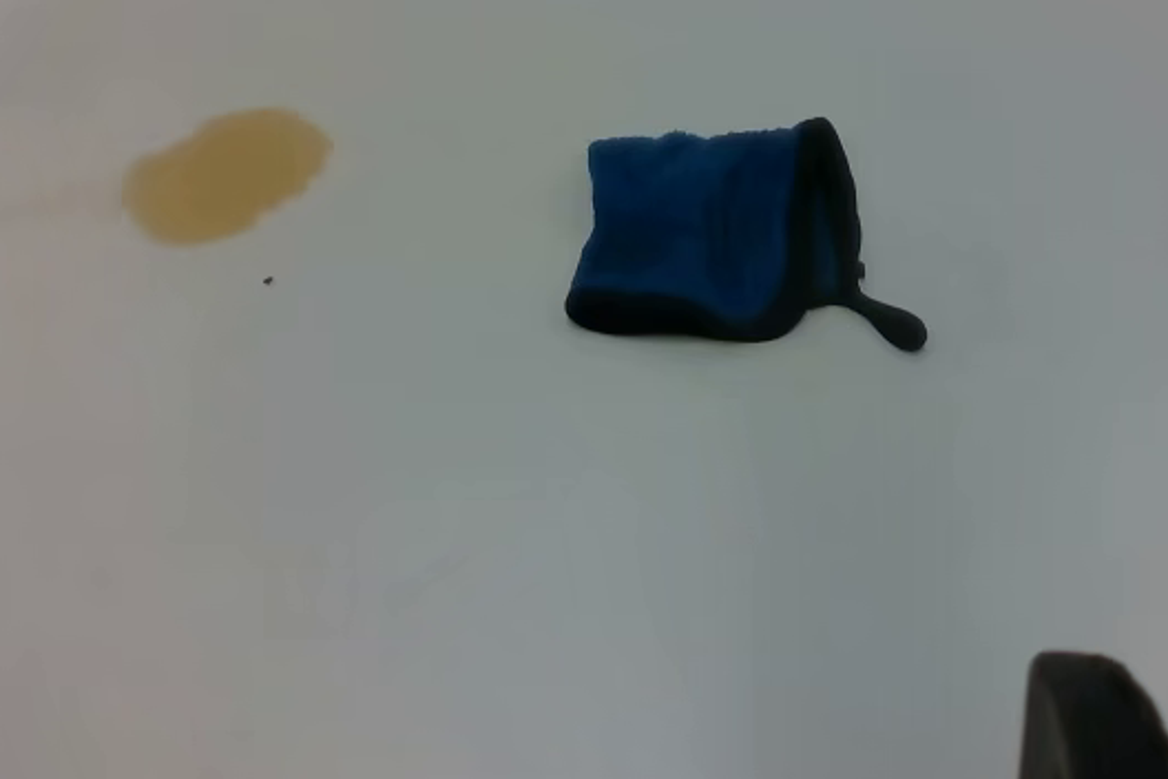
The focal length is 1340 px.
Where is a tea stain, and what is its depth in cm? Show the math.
Pixel: (226, 173)
Edge pixels: (138, 224), (316, 124)
Apparent size = sqrt((316 - 138)^2 + (224 - 124)^2) = 204 px
Physical size: about 9.2 cm
Depth = focal length * physical size / apparent size = 1340 * 9.2 / 204 = 60.4 cm
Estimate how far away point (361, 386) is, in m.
0.555
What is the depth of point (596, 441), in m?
0.538
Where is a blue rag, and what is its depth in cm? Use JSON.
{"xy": [713, 233], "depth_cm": 57.6}
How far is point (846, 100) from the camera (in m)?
0.637
